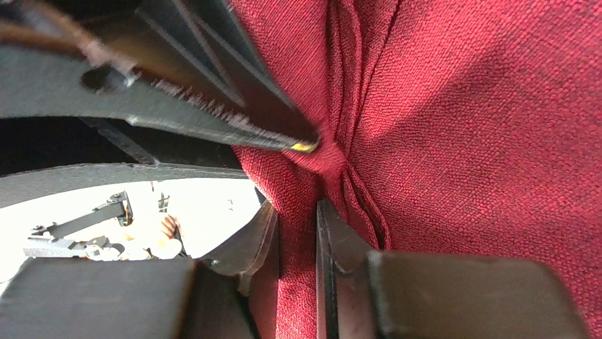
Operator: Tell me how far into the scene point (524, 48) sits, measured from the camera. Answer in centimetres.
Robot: I'd estimate 7.4 cm.
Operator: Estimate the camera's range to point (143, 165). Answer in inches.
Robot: It's roughly 3.8 in from the lens.
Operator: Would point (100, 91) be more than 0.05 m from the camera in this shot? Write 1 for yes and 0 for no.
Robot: 1
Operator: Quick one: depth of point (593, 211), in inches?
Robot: Looks like 2.8 in.
